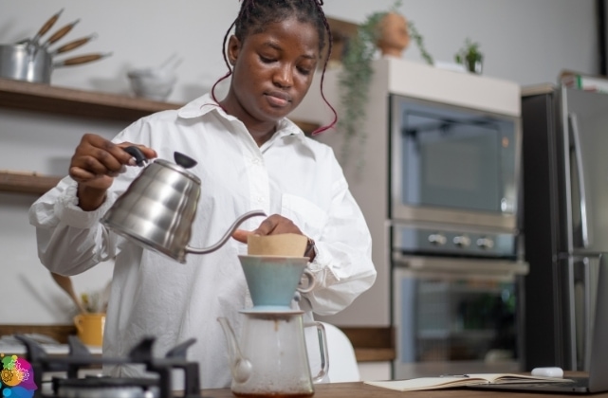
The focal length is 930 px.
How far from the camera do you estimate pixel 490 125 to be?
363cm

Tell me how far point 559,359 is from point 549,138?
0.88 metres

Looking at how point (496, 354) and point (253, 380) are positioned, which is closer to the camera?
point (253, 380)

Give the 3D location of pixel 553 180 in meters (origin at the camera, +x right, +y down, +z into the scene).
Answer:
(1.00, -0.07, 3.72)

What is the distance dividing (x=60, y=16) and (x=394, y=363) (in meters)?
1.64

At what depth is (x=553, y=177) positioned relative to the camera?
3718mm

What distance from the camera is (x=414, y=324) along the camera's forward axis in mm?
3277

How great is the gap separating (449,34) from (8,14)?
6.68 feet

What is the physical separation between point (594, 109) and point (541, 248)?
0.60 m

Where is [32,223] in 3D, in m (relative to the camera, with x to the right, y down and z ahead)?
(-0.43, 0.04, 1.47)

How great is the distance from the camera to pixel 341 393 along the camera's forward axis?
1301 millimetres

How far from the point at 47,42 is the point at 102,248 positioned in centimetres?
162

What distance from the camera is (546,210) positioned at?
3728mm

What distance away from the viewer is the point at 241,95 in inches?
66.8

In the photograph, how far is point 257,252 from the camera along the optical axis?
1226 millimetres

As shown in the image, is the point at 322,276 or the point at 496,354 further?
the point at 496,354

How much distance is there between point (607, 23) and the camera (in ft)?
16.2

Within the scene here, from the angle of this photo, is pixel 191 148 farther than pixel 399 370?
No

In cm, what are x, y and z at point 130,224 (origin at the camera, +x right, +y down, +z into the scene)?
(-21, 3, 115)

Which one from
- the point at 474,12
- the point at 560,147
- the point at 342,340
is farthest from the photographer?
the point at 474,12

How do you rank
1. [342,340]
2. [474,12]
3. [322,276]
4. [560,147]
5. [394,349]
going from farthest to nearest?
[474,12], [560,147], [394,349], [342,340], [322,276]

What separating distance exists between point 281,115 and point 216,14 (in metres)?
1.94

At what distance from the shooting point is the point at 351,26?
384 centimetres
